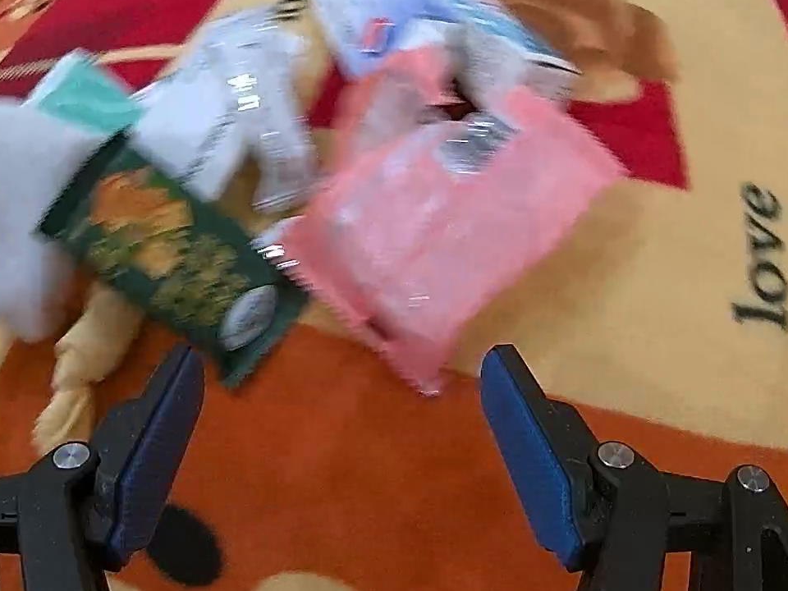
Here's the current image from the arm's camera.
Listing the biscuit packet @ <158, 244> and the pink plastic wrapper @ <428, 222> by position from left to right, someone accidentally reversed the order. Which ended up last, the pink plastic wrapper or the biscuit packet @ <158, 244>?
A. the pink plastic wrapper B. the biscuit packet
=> B
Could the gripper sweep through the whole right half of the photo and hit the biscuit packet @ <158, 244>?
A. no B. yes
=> A
